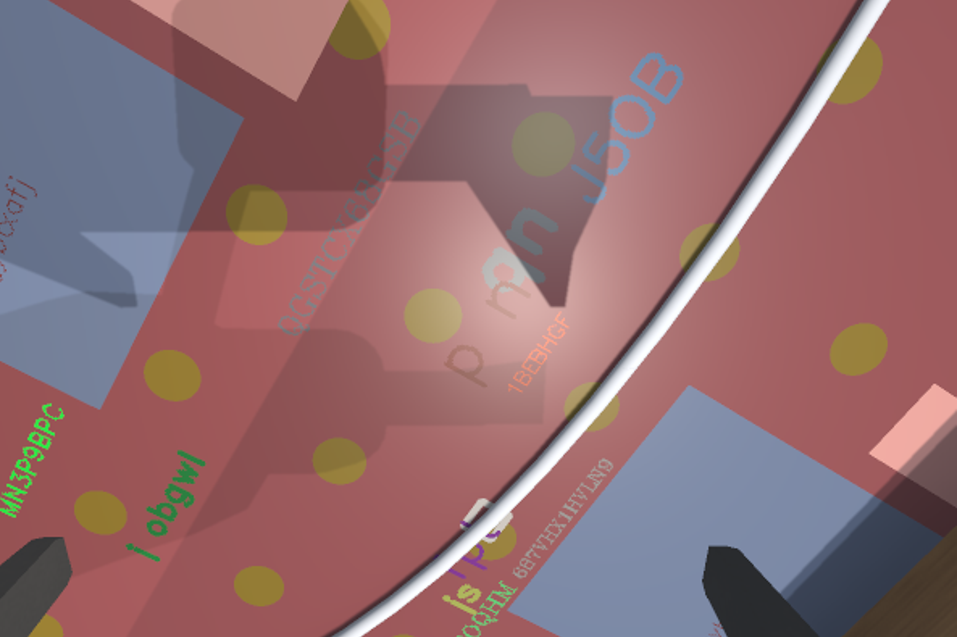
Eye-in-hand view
The fingertips will meet pixel [534, 242] after a gripper-frame move of 3.6 cm to the right, 3.6 cm up and 7.9 cm forward.
The fingertips will meet pixel [160, 152] after a gripper-frame move of 6.8 cm to the left, 6.1 cm up and 7.8 cm forward.
The fingertips will meet pixel [802, 145] after a gripper-frame move of 10.8 cm to the right, 6.3 cm up and 8.1 cm forward.
